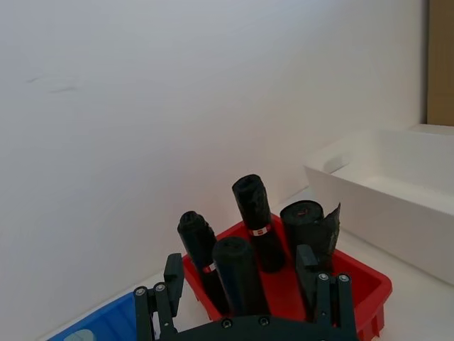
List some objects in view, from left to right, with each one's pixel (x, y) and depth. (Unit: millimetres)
blue plastic bin: [115, 321]; 381 mm
black plastic bag roll: [198, 239]; 347 mm
black plastic bag roll: [233, 257]; 262 mm
black plastic bag roll: [250, 192]; 381 mm
black plastic bag roll: [303, 222]; 282 mm
red plastic bin: [371, 288]; 319 mm
white plastic box: [394, 190]; 549 mm

